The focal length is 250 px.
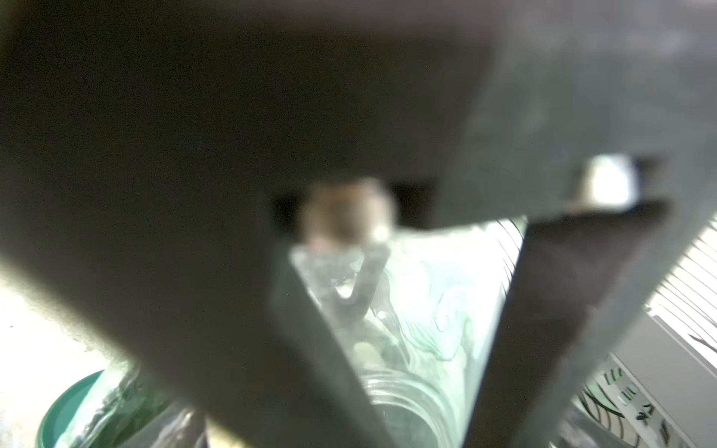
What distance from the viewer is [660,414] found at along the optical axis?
17.0 cm

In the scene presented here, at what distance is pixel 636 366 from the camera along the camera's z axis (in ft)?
0.591

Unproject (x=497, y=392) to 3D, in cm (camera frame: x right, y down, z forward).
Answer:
(2.2, 2.7, 4.2)

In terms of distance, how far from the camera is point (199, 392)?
1.37 inches

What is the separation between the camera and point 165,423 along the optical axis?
2.57 inches

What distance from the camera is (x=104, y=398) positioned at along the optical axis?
0.327ft

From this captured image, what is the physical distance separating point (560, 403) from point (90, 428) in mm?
153

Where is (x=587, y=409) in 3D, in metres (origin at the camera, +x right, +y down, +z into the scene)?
(0.217, 0.173, 0.246)

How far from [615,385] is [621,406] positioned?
0.013 m

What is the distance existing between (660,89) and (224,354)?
0.190ft

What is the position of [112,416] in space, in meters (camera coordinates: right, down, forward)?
(-0.104, 0.075, 0.103)

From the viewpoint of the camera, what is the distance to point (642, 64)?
25 mm

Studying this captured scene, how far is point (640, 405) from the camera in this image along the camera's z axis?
18.0 centimetres

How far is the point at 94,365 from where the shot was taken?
27.6 centimetres

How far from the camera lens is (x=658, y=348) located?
17.4 cm

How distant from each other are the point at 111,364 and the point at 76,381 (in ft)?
0.860
